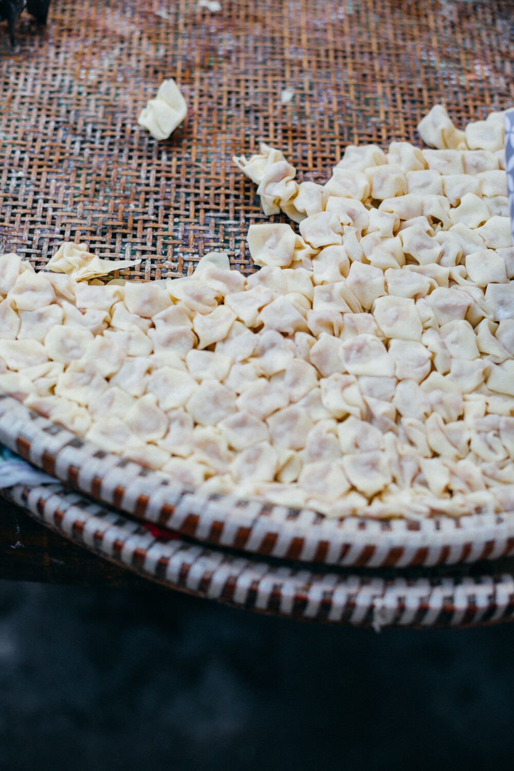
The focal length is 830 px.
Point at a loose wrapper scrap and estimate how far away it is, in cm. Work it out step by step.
Pixel: (84, 263)
Endpoints: (50, 260), (138, 264)
Span in the image = sqrt((138 - 50)**2 + (264 - 260)**2) = 88 px
True span ~ 6.0 cm
Distance = focal length * true span / span in the image = 830 * 6.0 / 88 = 56.6 cm
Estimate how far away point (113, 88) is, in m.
0.678
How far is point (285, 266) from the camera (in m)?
0.564
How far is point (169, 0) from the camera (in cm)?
74.1
